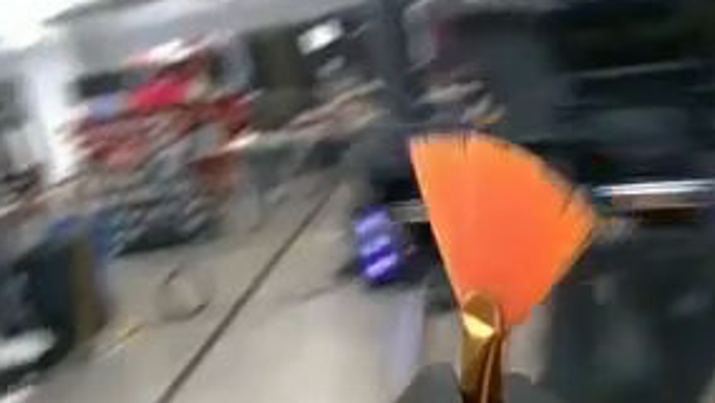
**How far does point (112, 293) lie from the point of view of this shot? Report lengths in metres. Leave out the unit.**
5.05

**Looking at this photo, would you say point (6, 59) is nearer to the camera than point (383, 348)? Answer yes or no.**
No

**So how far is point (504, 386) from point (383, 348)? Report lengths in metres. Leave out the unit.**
3.42

